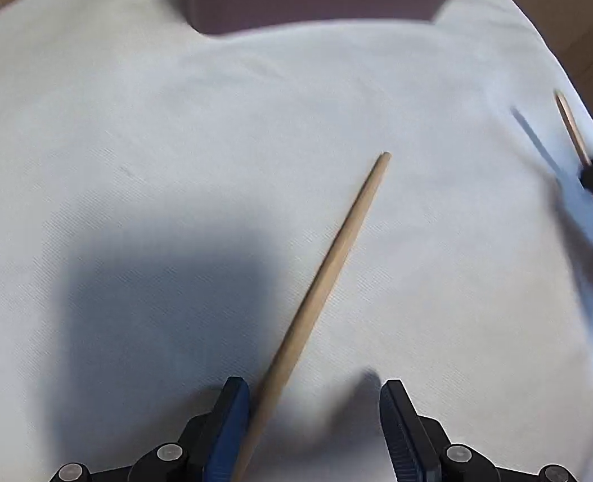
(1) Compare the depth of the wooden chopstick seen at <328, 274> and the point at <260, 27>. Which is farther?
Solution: the point at <260, 27>
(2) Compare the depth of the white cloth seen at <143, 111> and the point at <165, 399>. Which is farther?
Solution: the white cloth seen at <143, 111>
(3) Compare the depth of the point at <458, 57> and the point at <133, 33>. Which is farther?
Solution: the point at <458, 57>
